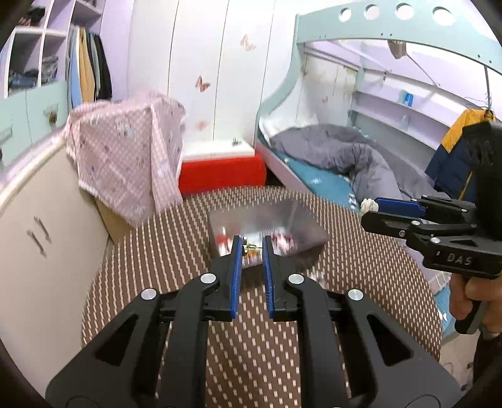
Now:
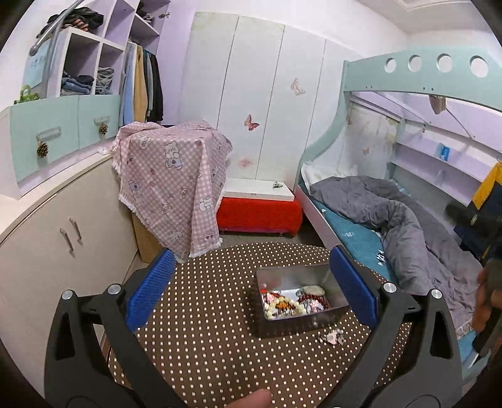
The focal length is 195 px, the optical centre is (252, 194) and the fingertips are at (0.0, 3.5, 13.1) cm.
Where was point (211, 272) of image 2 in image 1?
[167, 231]
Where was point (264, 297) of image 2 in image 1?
[225, 246]
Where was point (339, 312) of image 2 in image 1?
[315, 252]
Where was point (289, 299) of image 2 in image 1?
[256, 247]
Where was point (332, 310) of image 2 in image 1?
[305, 251]
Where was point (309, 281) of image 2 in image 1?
[274, 222]
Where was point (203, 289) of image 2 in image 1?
[160, 248]
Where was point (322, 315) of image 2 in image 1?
[296, 259]
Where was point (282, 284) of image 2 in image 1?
[243, 229]
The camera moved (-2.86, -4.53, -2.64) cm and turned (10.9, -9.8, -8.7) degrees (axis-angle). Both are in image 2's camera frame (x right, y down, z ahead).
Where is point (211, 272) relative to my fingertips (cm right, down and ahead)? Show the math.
In image 1: (167, 231)
Lens distortion: too large to triangulate
Depth by eye ≈ 33.8 cm
Right of the camera ≈ -7.6 cm
Down from the camera ≈ 14.6 cm
From the fingertips = (right, down, depth) - fingertips = (-7.6, 14.6, 33.8) - (0.0, 3.5, 13.1) = (-7.6, 11.1, 20.7) cm
Would the fingertips close on that exact spot? no
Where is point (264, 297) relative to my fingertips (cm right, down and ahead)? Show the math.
In image 1: (225, 246)
Lens distortion: too large to triangulate
Depth by eye ≈ 29.2 cm
Right of the camera ≈ 2.1 cm
Down from the camera ≈ 17.2 cm
From the fingertips = (right, down, depth) - fingertips = (2.1, 17.2, 29.2) - (0.0, 3.5, 13.1) = (2.1, 13.7, 16.1) cm
Would the fingertips close on that exact spot? no
